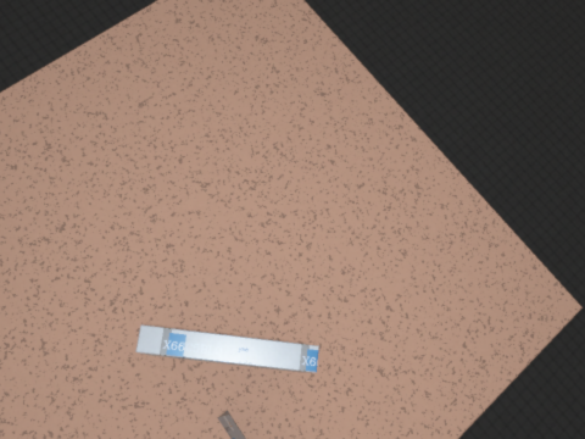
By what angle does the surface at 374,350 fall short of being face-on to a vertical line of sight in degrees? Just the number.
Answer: 0
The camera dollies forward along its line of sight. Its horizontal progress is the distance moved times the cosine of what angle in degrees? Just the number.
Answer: 72
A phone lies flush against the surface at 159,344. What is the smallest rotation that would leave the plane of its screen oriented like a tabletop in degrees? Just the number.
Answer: 0
